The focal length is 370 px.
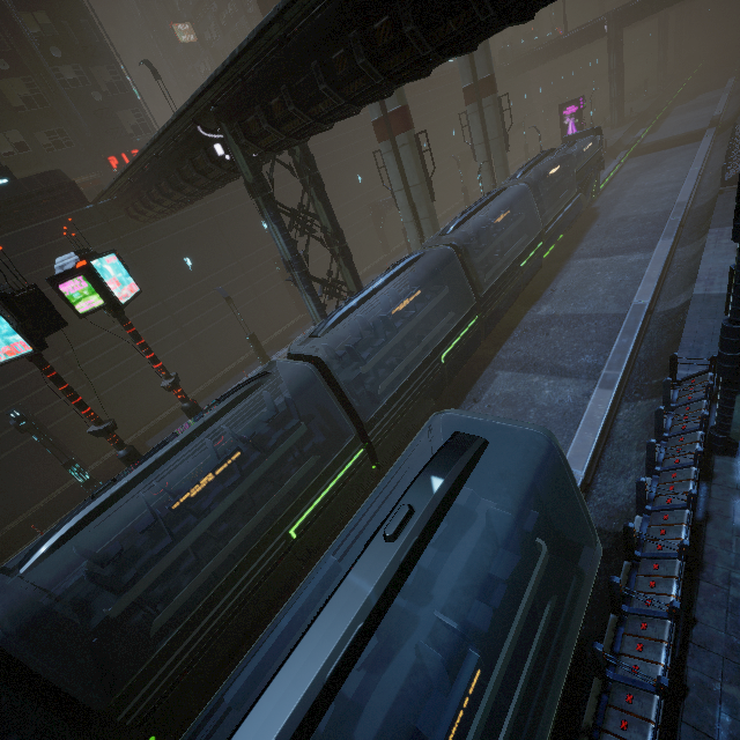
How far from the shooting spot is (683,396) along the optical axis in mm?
10336

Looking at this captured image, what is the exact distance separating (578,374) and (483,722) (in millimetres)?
13320

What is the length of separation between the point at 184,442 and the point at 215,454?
57.1 inches

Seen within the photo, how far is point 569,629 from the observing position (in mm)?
5535

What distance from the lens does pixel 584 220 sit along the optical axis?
28.4 m

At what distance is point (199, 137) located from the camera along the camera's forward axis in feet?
42.4

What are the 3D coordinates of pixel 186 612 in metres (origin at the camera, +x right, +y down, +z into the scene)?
(-4.36, 5.76, 8.80)

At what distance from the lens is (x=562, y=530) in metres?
6.53

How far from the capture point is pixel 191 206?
79.0ft

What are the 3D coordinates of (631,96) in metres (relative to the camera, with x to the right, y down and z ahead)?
(45.88, -47.90, 64.81)

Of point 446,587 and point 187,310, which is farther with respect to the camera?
point 187,310

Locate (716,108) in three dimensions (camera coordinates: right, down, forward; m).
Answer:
(37.00, -27.98, 39.53)

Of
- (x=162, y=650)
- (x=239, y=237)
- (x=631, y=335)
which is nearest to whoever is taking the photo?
(x=162, y=650)

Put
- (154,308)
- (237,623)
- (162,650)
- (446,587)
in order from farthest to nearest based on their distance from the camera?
(154,308), (237,623), (162,650), (446,587)

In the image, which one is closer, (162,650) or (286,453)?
(162,650)

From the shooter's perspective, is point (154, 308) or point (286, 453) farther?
point (154, 308)

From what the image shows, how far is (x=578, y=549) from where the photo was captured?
6.81 metres

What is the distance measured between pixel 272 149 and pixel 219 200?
1501cm

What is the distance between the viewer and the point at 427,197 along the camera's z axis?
20.5 m

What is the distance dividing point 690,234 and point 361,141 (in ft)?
86.7

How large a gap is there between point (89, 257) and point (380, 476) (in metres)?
11.5

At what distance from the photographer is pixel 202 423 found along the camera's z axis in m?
9.11

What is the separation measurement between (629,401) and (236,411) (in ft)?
59.2
